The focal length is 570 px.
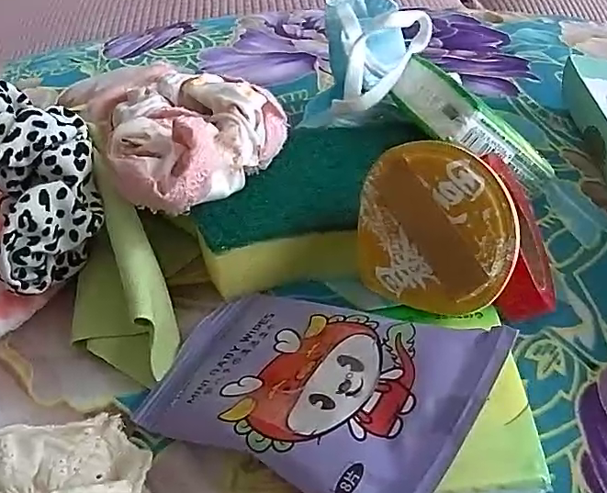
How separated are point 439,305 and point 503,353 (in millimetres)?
35

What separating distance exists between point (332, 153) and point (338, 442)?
119 mm

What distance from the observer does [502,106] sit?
0.292m

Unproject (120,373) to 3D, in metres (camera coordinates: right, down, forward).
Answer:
(-0.065, 0.044, 0.189)

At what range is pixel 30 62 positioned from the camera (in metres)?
0.414

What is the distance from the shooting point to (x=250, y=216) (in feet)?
0.617

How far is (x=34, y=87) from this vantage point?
0.365 metres

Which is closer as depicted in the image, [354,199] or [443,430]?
[443,430]

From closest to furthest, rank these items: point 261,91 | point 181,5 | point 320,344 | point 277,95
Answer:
point 320,344 < point 261,91 < point 277,95 < point 181,5

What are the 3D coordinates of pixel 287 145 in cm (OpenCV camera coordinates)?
(-0.5, -4.0, 21.9)

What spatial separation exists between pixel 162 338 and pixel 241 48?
25.2 centimetres

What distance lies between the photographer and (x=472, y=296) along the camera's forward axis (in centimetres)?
15.7

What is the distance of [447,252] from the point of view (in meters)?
0.159

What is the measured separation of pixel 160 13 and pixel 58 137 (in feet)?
1.067

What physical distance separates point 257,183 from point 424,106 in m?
0.071

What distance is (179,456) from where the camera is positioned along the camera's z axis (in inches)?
6.44

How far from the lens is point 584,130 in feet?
0.872

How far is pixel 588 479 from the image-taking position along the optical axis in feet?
0.491

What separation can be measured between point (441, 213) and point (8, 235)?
134 mm

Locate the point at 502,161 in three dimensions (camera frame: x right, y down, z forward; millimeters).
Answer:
(78, -37, 212)

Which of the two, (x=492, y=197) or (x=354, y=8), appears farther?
(x=354, y=8)

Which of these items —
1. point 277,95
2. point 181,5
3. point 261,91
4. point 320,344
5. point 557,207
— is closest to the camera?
point 320,344
